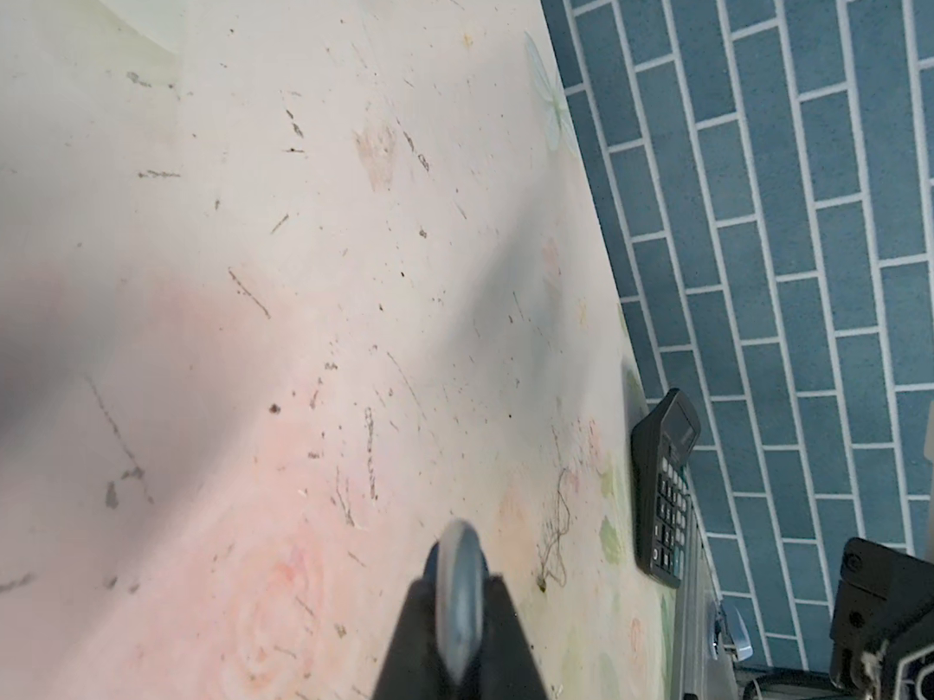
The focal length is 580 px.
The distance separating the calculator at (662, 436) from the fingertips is 44.9 cm.
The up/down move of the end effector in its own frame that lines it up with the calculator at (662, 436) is 25.6 cm down.
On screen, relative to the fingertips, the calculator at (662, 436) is higher.
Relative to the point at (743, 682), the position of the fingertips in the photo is higher.
